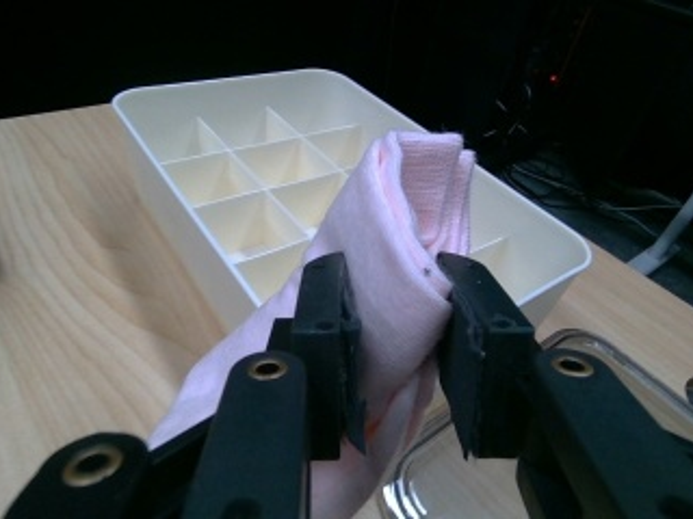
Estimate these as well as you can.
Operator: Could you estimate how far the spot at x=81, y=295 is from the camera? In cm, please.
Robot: 29
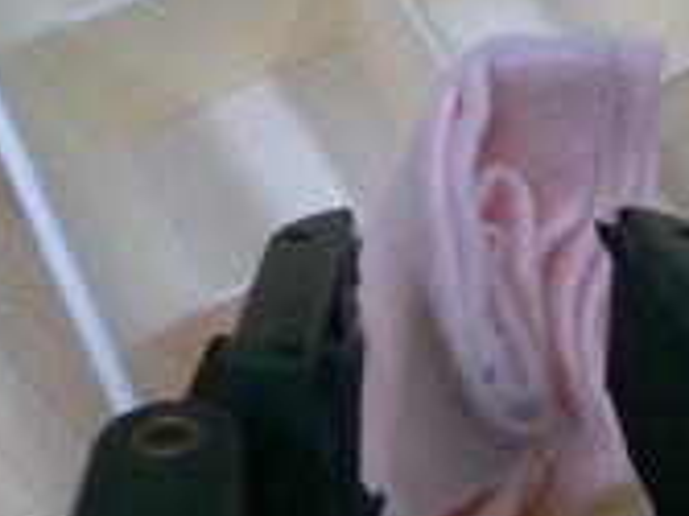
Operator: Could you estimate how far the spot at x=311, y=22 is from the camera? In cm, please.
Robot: 19
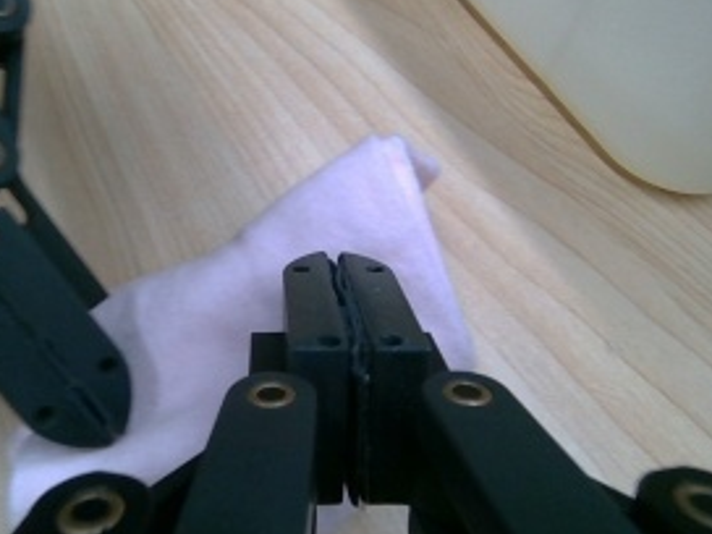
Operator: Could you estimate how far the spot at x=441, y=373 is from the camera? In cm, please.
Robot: 7
